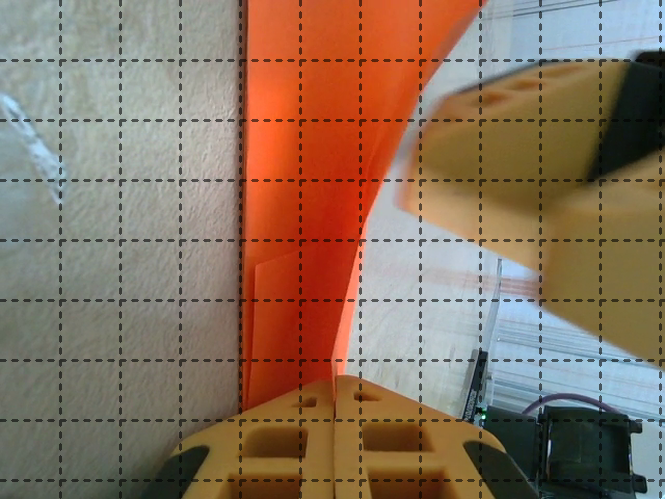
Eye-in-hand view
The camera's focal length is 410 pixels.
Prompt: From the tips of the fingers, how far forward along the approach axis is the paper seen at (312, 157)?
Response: 2.4 cm

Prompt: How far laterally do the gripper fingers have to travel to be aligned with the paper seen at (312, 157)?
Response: left by 0.5 cm

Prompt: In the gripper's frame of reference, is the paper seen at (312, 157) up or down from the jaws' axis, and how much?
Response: up by 4.9 cm

